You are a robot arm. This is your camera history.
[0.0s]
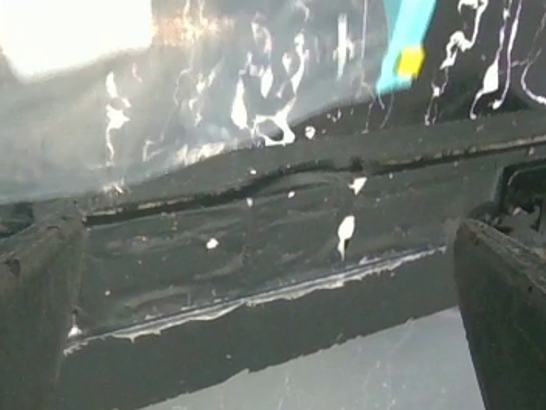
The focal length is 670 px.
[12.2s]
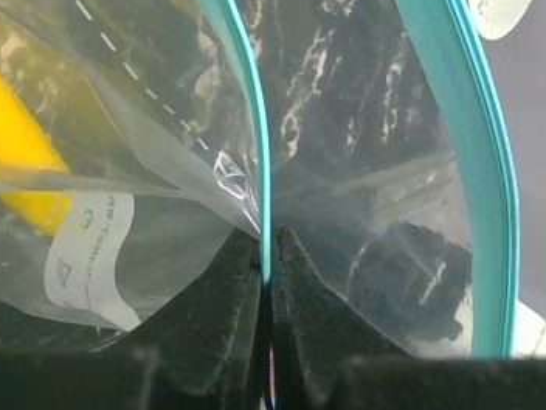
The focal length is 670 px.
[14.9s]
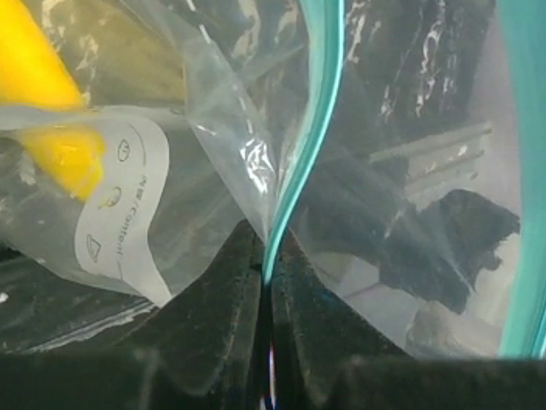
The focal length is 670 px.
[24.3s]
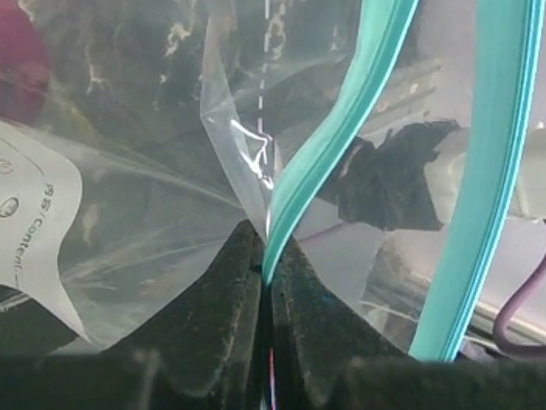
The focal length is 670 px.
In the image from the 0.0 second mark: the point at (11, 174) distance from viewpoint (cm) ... 29.5
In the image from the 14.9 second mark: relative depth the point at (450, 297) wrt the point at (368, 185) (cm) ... -9.0
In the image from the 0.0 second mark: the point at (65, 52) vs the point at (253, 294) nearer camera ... point at (65, 52)
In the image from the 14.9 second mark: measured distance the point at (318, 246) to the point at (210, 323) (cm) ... 48.5
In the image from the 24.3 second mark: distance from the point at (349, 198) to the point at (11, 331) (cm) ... 26.8
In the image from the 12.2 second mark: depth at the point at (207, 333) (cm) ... 8.6
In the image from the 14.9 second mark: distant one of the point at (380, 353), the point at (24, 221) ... point at (24, 221)
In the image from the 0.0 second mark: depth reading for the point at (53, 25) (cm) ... 27.6
